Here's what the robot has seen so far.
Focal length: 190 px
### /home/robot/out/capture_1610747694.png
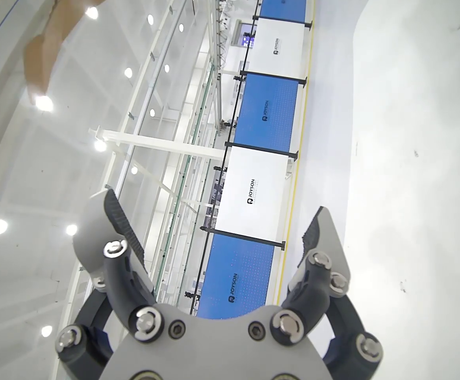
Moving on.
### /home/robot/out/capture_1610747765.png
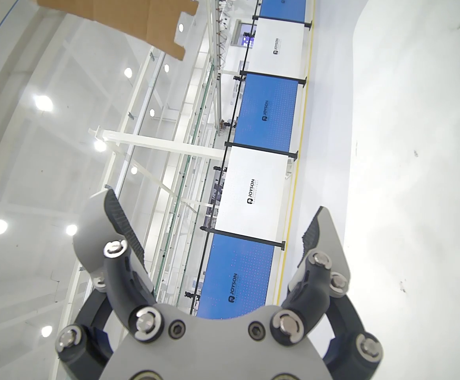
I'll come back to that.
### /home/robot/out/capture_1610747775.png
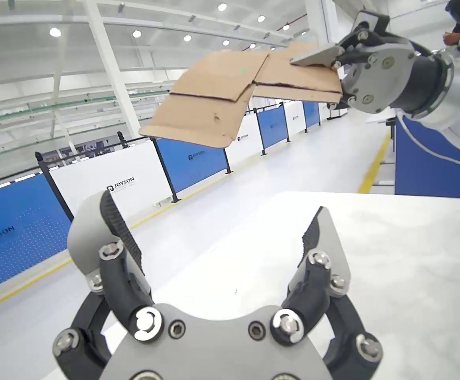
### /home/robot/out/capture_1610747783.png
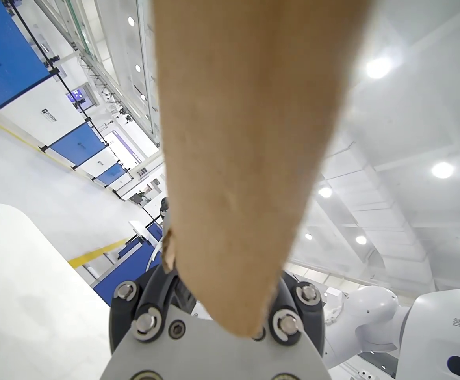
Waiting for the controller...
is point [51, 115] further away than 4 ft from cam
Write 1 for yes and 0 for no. 1
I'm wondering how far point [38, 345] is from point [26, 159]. 12 ft.
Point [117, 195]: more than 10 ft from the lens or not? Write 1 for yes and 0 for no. 1
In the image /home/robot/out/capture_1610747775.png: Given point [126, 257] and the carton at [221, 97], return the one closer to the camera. Point [126, 257].
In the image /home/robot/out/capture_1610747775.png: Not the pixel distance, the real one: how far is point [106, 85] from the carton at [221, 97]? 20 ft.
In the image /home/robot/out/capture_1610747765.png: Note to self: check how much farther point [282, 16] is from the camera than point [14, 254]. 4 ft.
